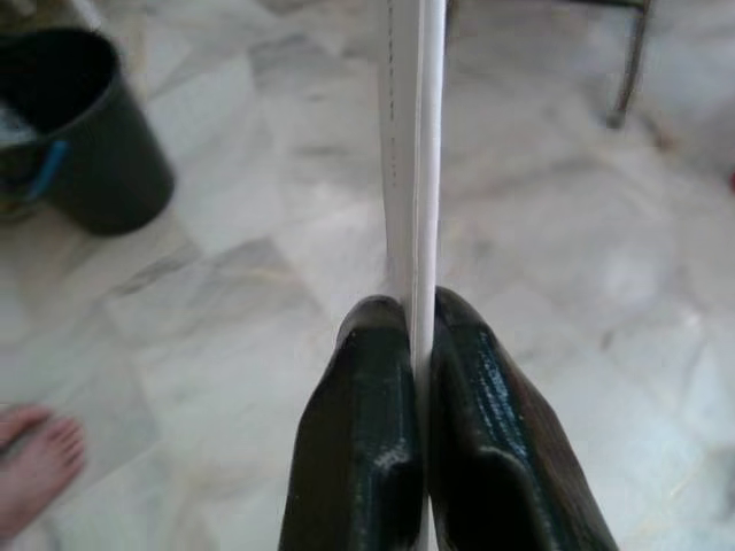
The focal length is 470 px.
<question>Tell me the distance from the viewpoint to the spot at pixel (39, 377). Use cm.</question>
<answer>81.7 centimeters</answer>
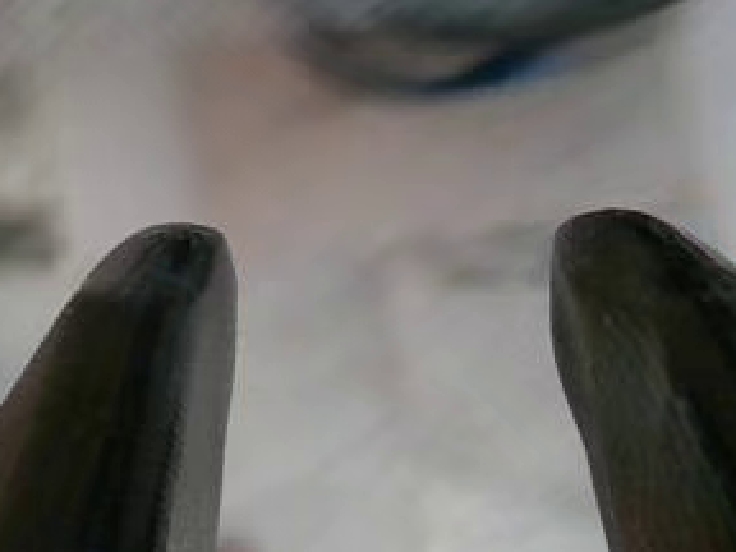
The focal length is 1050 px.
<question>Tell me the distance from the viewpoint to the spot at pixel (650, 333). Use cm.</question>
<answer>7.7 centimeters</answer>
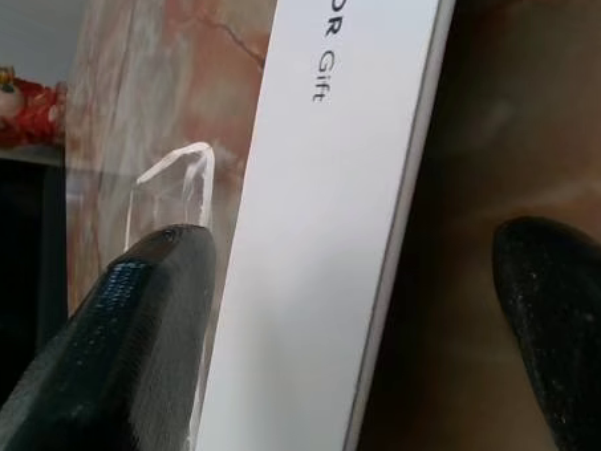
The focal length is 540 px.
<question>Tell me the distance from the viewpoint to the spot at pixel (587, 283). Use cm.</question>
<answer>7.4 centimeters</answer>
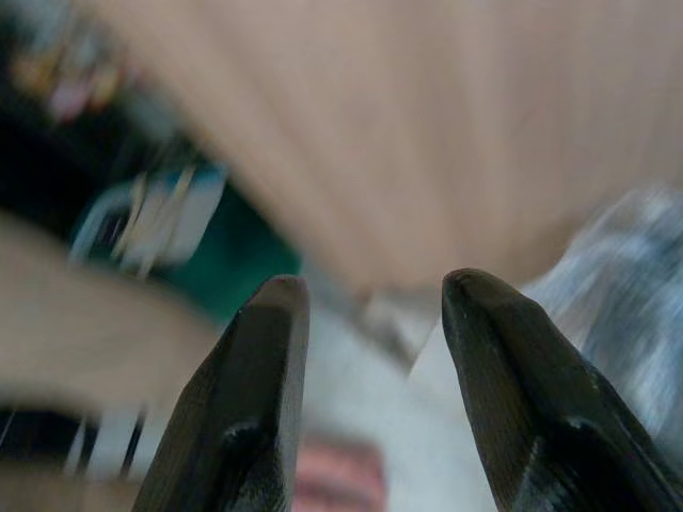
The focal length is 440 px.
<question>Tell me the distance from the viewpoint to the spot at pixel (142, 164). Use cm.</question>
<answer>92.4 centimeters</answer>
